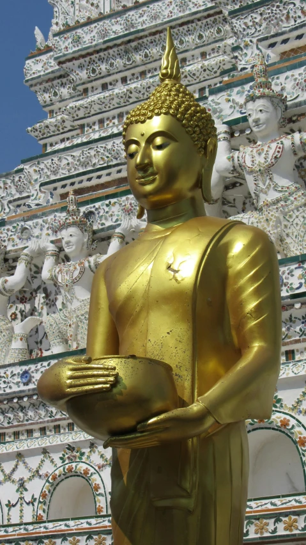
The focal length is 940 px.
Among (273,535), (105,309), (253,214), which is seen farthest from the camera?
(253,214)

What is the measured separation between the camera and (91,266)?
807cm

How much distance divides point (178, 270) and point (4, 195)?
23.2 ft

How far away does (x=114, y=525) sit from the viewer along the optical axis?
3.72 metres

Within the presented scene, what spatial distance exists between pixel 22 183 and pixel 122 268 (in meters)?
6.57

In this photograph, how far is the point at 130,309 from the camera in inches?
157

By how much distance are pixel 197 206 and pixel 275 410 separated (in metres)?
2.49

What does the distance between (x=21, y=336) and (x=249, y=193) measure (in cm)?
240

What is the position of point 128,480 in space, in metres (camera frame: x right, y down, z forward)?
(-0.10, 0.82, 3.70)

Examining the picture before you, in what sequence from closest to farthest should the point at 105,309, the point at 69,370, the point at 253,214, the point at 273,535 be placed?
the point at 69,370, the point at 105,309, the point at 273,535, the point at 253,214

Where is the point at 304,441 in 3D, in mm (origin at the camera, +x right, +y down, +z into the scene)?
(999, 1111, 6180)

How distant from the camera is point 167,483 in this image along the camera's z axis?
3.60 m

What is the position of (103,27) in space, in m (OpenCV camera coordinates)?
(-0.61, -3.01, 11.53)

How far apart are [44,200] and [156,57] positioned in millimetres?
2636

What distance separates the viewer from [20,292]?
8.87m

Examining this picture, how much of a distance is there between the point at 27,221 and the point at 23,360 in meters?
1.61

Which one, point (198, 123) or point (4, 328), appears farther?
point (4, 328)

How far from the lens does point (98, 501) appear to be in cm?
699

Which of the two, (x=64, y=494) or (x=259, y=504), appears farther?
(x=64, y=494)

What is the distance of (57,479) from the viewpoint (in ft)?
24.1

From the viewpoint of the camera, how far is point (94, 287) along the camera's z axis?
14.1 feet

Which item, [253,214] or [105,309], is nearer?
[105,309]

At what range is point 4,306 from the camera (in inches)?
349
